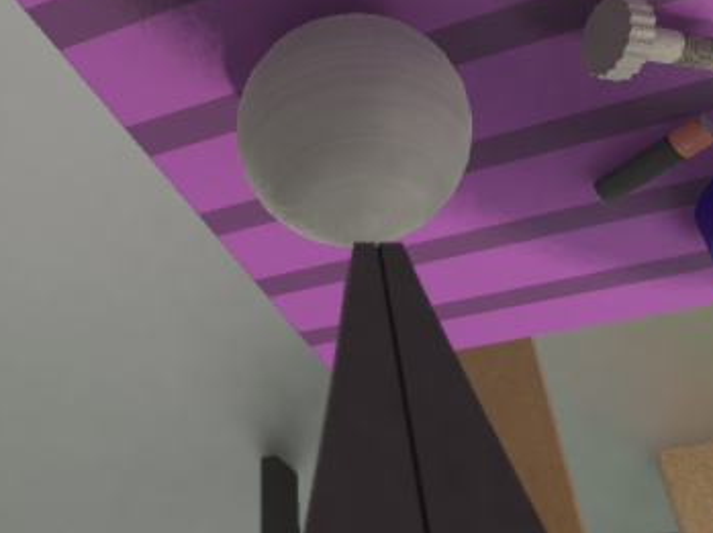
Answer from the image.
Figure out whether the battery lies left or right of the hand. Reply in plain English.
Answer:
My answer: right.
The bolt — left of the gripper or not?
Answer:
no
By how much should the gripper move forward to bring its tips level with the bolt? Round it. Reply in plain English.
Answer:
That'd be 10 cm.
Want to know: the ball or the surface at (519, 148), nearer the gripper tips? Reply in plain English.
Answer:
The ball — that one's closer.
